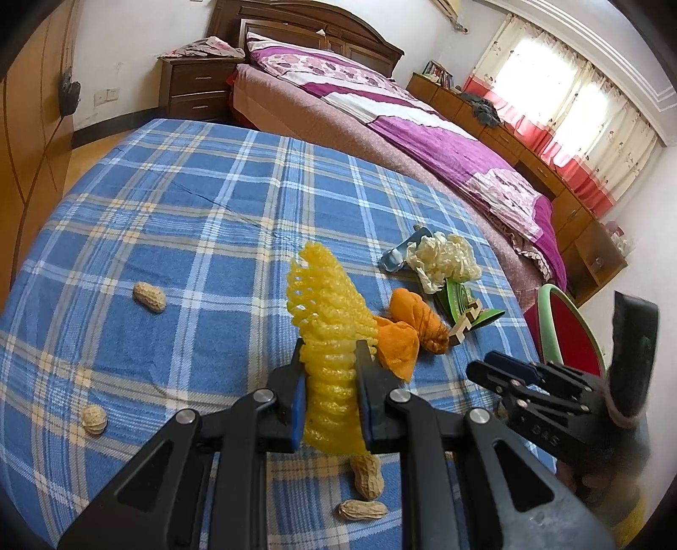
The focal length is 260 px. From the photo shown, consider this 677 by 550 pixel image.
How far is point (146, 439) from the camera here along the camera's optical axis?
0.302ft

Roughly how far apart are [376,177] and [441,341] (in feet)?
0.860

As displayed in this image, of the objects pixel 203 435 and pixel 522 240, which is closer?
pixel 203 435

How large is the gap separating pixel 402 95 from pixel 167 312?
2410 millimetres

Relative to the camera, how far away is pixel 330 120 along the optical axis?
86.9 centimetres

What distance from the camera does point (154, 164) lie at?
8.42 inches

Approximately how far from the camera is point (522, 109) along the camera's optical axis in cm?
203.9

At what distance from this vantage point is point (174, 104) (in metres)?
1.006

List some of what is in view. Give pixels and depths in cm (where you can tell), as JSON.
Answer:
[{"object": "table", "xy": [190, 220], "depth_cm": 19.0}, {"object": "yellow foam net", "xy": [328, 330]}]

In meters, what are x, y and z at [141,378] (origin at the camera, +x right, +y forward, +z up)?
(-0.112, 0.111, -0.056)

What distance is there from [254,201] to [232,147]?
4.64 inches

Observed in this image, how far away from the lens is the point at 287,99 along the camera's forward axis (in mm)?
957

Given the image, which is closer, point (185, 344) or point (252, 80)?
point (185, 344)

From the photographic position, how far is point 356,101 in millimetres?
938

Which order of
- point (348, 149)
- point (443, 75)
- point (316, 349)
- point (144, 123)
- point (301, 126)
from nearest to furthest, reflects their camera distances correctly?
1. point (316, 349)
2. point (348, 149)
3. point (301, 126)
4. point (144, 123)
5. point (443, 75)

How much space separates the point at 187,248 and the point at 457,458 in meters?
0.205

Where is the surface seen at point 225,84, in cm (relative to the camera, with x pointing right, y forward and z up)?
(-65.9, 112.4, 116.9)

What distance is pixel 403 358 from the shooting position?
0.167 meters
